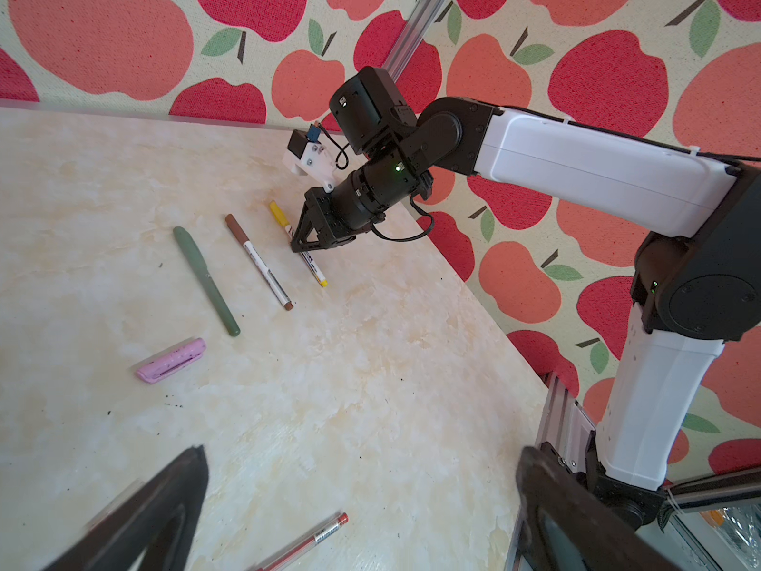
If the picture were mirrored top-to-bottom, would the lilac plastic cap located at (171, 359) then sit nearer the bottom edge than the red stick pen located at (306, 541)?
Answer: yes
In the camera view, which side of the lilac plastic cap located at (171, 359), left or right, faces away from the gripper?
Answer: left
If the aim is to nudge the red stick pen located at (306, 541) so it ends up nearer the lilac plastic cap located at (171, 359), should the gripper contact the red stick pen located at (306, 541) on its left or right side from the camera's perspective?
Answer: right
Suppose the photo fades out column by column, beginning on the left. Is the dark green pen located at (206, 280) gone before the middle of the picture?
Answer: yes
